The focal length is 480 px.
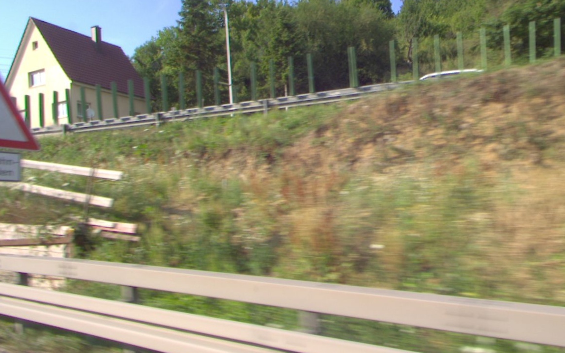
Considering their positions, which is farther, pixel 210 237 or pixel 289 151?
pixel 289 151

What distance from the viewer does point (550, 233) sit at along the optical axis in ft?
17.2

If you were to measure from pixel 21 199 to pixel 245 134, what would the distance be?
592 cm

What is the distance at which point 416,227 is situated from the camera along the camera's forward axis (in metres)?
6.05

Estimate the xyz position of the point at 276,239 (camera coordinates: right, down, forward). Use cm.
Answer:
(-8, 94, 750)

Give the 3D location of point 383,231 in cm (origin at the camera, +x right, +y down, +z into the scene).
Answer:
(130, 68, 608)

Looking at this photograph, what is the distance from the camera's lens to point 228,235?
7.34 meters

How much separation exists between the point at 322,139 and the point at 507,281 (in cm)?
791

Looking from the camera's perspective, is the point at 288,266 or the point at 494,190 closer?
the point at 494,190

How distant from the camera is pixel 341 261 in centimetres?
605

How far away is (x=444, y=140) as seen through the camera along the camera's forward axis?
10.1 m

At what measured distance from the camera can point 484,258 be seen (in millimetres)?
5193

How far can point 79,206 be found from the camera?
399 inches

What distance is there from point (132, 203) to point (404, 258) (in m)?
6.01

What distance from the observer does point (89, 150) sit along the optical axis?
16.5 m

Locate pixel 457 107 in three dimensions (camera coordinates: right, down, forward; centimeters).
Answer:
(397, -153, 1062)

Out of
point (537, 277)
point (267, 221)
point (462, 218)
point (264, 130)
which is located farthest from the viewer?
point (264, 130)

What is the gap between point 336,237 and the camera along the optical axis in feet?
21.9

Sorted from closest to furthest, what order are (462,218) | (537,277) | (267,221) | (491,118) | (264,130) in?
(537,277)
(462,218)
(267,221)
(491,118)
(264,130)

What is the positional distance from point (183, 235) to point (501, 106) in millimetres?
7056

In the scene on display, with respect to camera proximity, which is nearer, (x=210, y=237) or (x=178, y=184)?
(x=210, y=237)

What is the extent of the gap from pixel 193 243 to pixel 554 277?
204 inches

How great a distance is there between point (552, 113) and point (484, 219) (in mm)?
5335
